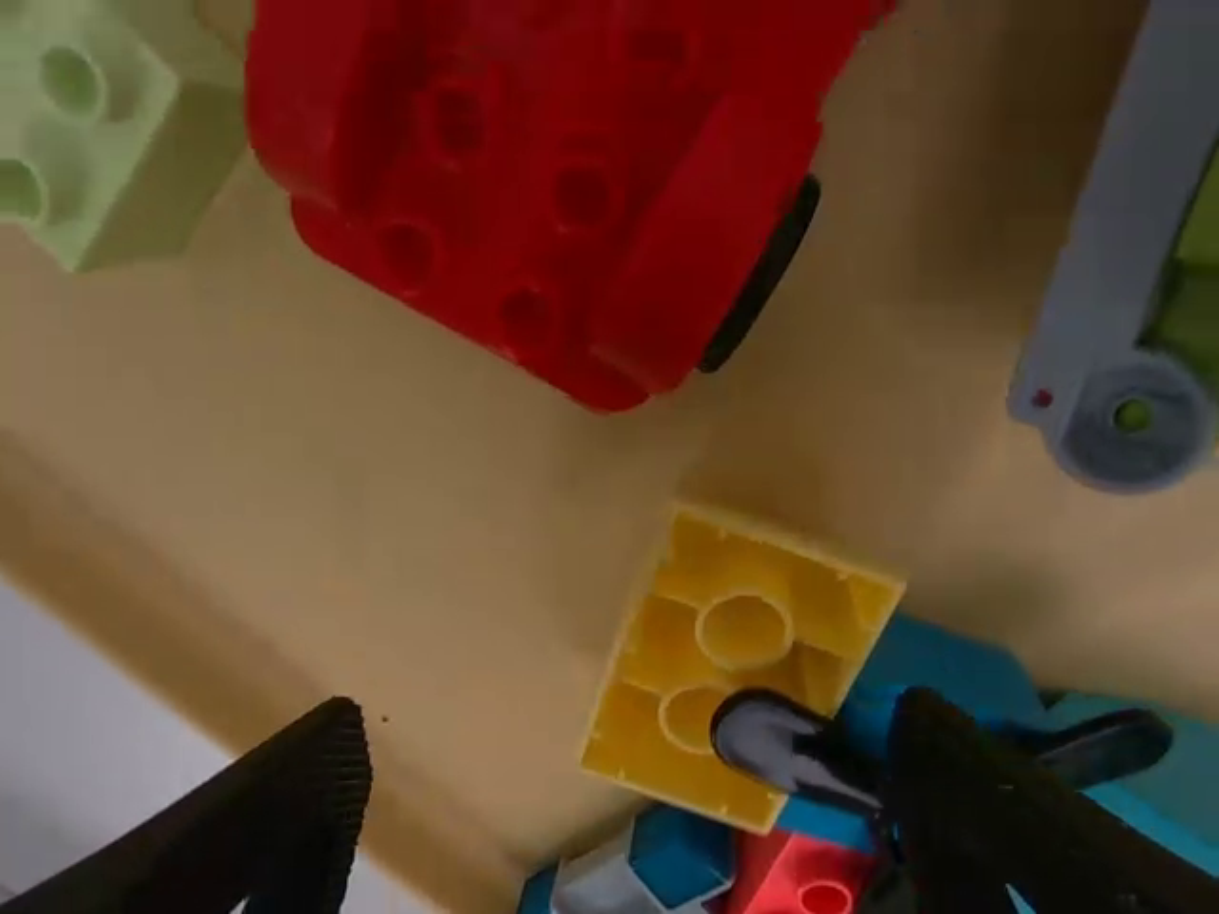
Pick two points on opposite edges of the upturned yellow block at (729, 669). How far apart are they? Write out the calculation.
True size ≈ 3.2 cm
Endpoints: (625, 626), (833, 713)
Size in pixels = √((833 - 625)² + (713 - 626)²) = 225 px
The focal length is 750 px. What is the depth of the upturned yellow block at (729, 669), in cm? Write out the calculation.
Depth = focal length × true size / size in pixels = 750 × 3.2 / 225 = 10.7 cm
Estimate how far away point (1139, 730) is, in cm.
9.8
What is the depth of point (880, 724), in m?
0.105
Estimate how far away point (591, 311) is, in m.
0.089
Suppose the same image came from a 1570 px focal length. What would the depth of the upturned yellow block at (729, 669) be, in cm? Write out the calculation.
Depth = focal length × true size / size in pixels = 1570 × 3.2 / 225 = 22.3 cm
